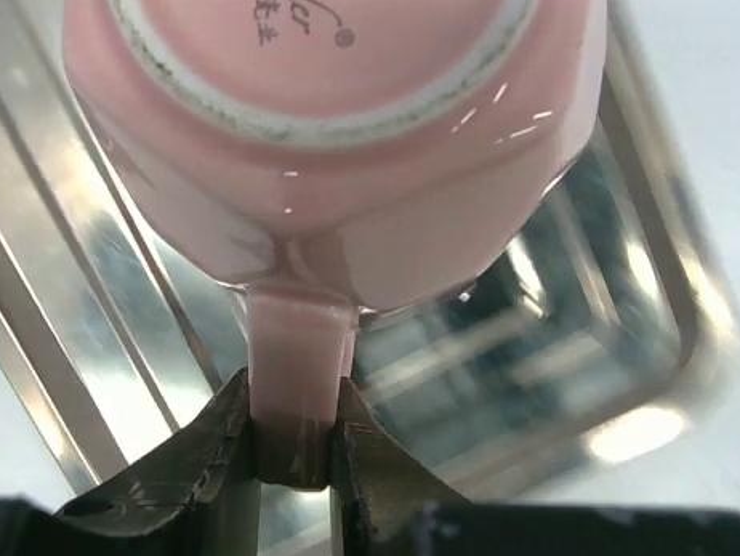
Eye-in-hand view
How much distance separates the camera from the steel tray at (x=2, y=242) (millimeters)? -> around 225 mm
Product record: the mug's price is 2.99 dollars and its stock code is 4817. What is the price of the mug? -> 2.99 dollars
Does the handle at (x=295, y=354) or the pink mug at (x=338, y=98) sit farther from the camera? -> the handle
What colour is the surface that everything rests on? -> White or very pale
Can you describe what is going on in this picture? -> A dark gripper is holding a glossy pink mug by its handle, with the underside of the mug turned towards the camera. Behind it is a shiny metal tray with raised ridges, resting on a pale surface.
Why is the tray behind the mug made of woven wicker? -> It isn't wicker; the tray is shiny metal.
